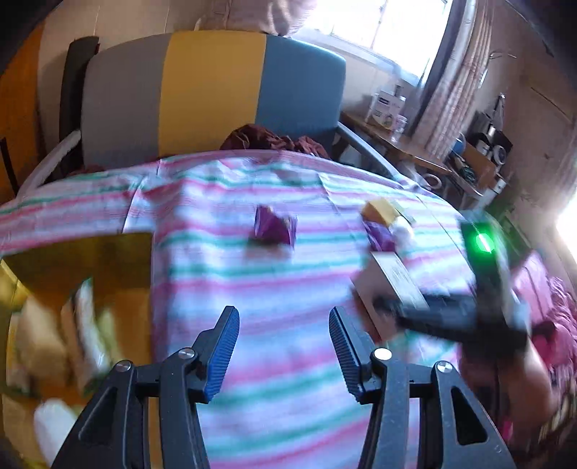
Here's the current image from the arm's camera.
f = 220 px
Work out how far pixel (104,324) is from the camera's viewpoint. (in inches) 6.4 in
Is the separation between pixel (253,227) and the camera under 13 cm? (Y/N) N
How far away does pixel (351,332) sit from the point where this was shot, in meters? 0.093 m
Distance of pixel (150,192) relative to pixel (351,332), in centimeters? 35.0 cm
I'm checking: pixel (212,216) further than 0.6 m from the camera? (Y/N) N
